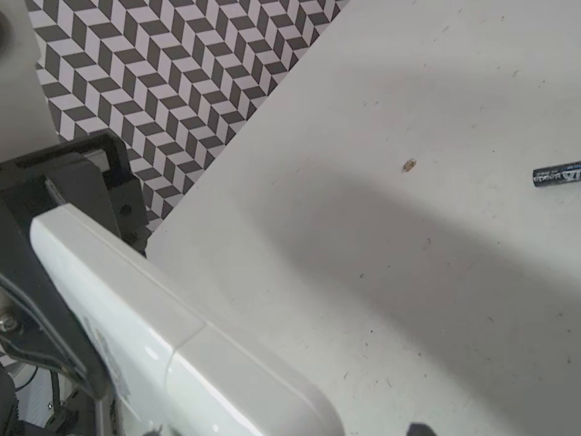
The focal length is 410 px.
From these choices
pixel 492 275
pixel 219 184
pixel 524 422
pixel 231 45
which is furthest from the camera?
pixel 231 45

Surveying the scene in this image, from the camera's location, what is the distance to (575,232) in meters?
0.213

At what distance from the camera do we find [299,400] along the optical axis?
70 millimetres

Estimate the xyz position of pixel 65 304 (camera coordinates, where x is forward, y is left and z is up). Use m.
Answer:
(0.126, 0.071, -0.026)

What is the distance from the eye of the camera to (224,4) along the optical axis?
0.595 metres

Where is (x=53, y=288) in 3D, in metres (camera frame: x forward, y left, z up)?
(0.130, 0.077, -0.022)

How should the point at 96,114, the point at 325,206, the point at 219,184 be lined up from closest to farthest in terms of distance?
the point at 325,206 < the point at 219,184 < the point at 96,114

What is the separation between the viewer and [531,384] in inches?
7.34

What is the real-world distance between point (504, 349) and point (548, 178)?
0.311 feet

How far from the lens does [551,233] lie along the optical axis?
219mm

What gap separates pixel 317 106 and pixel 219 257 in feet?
0.640

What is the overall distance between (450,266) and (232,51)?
491 millimetres

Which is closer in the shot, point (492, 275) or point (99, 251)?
point (99, 251)

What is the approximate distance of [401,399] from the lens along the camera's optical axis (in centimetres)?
21.9

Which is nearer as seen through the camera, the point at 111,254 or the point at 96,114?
the point at 111,254

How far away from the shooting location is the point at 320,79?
1.654ft

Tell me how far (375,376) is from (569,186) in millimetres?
143

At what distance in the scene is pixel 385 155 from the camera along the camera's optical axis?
0.340 m

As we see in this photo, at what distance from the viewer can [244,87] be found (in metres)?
0.646

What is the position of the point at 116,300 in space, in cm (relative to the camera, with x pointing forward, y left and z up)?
(9.3, 4.0, -1.8)

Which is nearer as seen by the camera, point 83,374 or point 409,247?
point 83,374

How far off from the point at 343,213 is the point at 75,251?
24.5 centimetres

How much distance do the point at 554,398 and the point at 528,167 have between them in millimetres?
128
